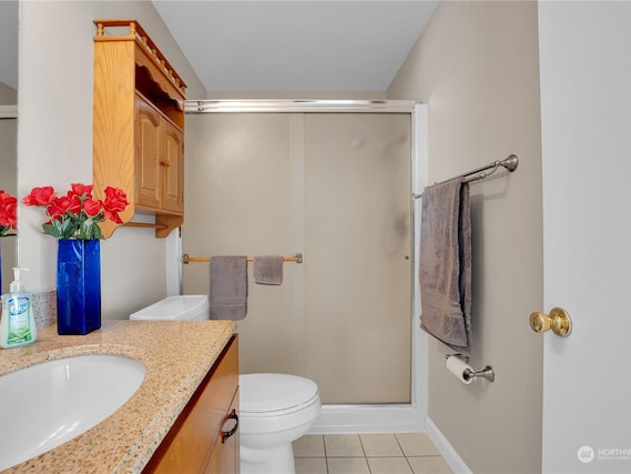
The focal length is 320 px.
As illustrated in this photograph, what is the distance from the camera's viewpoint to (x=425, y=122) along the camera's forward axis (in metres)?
1.97

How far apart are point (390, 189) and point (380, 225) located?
241mm

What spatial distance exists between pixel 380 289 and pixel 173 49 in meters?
2.04

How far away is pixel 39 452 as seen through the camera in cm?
61

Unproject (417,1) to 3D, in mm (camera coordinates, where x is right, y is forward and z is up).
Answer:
(556, 1774, 1288)

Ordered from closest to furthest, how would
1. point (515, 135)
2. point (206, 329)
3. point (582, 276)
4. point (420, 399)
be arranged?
point (582, 276)
point (206, 329)
point (515, 135)
point (420, 399)

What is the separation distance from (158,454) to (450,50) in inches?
76.3

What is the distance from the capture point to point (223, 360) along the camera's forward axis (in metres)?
0.87

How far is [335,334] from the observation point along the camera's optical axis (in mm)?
2058

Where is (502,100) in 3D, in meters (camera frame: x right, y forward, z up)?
(0.71, 1.23, 0.52)

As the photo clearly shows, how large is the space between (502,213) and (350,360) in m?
1.29

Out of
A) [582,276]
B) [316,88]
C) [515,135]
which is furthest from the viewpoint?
[316,88]

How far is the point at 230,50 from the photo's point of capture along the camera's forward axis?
7.15ft

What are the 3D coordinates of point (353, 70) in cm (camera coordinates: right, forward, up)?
(29, 249, 129)

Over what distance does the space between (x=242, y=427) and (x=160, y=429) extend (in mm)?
949

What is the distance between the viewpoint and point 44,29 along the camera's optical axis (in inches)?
38.4

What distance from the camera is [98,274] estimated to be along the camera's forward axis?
0.99m

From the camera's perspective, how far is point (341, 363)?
206 centimetres

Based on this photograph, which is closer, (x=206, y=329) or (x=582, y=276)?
(x=582, y=276)

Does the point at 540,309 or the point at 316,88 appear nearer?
the point at 540,309

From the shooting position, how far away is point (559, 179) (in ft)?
2.14

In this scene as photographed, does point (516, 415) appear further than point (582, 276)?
Yes

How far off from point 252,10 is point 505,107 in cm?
146
